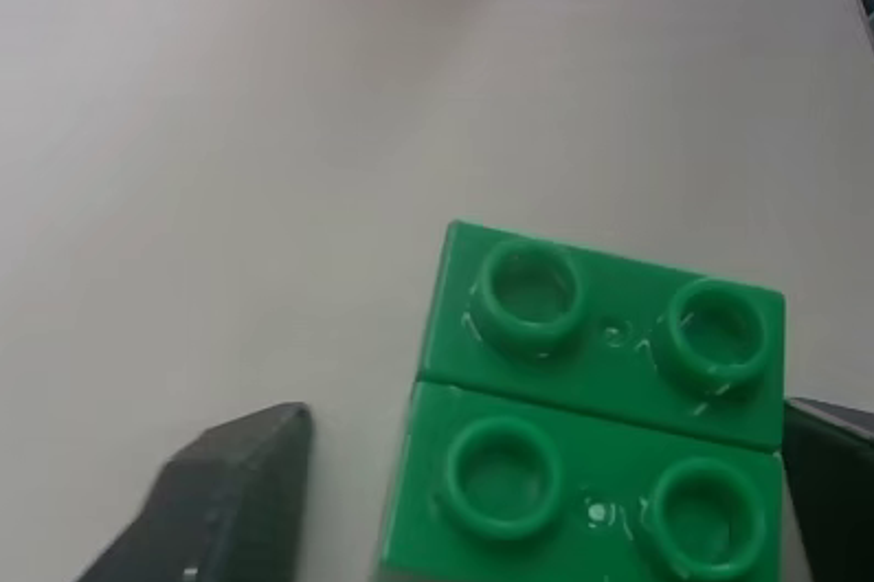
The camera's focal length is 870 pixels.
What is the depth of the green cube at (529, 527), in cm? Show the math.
True size ~ 3.4 cm
Edges: (392, 498), (779, 580)
Size in the image = sqrt((779 - 392)**2 + (580 - 498)**2) = 396 px
Depth = focal length * true size / size in the image = 870 * 3.4 / 396 = 7.5 cm
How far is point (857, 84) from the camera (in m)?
0.14
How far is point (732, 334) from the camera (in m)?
0.09
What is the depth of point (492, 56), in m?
0.14
